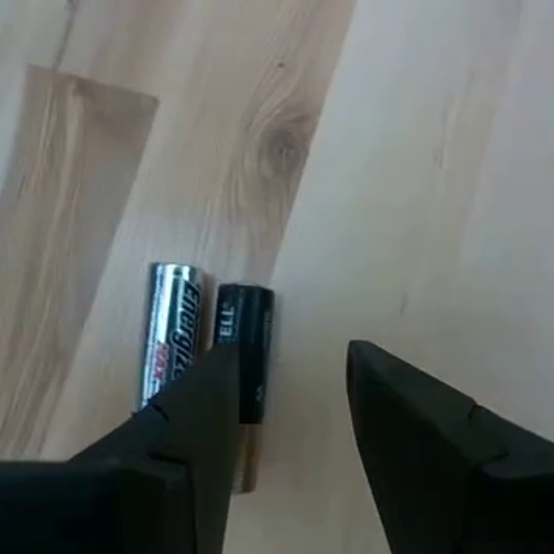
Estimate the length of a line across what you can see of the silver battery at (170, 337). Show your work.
Real span ≈ 1.3 cm
Endpoints: (147, 335), (199, 340)
Apparent span = √((199 − 147)² + (340 − 335)²) = 52 px
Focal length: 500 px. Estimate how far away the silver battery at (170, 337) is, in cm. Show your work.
Depth = focal length × real span ÷ apparent span = 500 × 1.3 ÷ 52 = 12.5 cm
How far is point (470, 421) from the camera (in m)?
0.07
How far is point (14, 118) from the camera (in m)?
0.14
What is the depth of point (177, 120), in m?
0.13
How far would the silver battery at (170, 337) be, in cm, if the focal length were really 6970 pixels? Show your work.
Depth = focal length × real span ÷ apparent span = 6970 × 1.3 ÷ 52 = 174.2 cm
